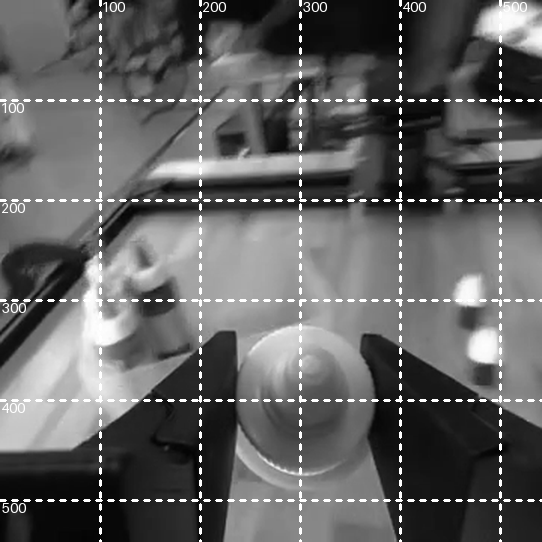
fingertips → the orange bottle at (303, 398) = 2 cm
